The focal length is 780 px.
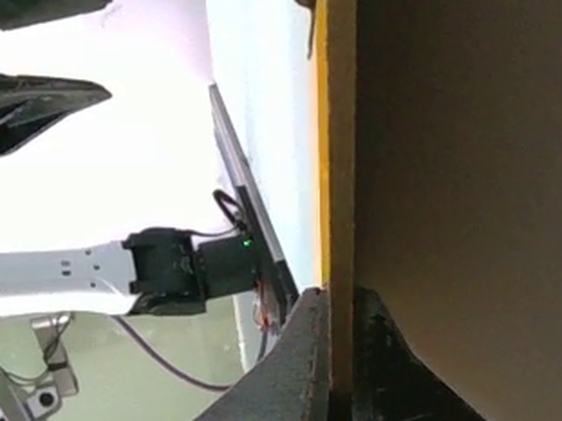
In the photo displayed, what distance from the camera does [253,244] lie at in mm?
841

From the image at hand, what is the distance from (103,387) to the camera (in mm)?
1392

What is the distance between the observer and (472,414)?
0.083 meters

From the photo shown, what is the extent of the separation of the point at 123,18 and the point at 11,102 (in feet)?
1.985

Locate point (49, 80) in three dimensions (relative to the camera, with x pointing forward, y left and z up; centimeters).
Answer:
(41.6, 11.9, 6.8)

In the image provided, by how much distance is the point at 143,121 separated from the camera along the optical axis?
1.091 metres

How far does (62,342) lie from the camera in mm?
1275

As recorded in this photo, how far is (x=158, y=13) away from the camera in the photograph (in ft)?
3.270

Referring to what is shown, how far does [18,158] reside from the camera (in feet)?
3.531

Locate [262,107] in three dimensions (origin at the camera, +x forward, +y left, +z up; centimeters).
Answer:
(70.0, 1.4, 9.2)

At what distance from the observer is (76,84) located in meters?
0.419

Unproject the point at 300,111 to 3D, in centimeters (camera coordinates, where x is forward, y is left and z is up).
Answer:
(54.5, -1.5, 6.9)

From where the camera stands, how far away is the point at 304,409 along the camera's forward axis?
0.088 m
